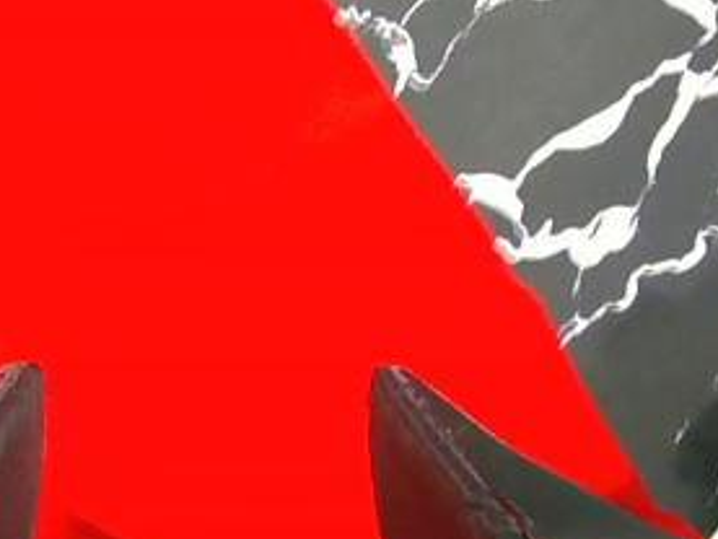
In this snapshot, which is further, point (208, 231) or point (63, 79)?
point (208, 231)

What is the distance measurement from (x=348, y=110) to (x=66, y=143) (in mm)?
68

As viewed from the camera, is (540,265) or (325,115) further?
(540,265)

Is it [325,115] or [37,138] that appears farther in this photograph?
[325,115]

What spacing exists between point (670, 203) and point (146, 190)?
0.144 meters

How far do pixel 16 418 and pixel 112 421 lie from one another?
0.098m

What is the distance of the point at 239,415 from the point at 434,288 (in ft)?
0.194

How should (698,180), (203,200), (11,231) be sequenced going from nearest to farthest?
(11,231) < (203,200) < (698,180)

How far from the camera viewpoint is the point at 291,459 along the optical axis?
24.4 cm

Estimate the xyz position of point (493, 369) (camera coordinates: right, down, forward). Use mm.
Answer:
(34, 26, 270)

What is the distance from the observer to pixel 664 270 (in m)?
0.288

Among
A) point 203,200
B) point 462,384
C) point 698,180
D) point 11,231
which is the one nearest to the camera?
point 11,231

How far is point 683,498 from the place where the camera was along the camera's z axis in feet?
0.998

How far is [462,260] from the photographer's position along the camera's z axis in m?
0.261

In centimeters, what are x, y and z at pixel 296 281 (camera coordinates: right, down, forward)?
(-1.5, 0.3, 24.1)

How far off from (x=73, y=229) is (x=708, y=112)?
173mm

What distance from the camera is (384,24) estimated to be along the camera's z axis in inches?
9.63

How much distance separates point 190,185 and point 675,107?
0.135m

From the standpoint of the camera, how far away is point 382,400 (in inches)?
5.54

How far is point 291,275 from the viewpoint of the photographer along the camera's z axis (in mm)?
241

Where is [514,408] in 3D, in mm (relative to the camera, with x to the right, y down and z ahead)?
(40, 36, 274)

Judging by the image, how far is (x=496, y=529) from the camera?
0.294 feet

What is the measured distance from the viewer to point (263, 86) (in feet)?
0.758
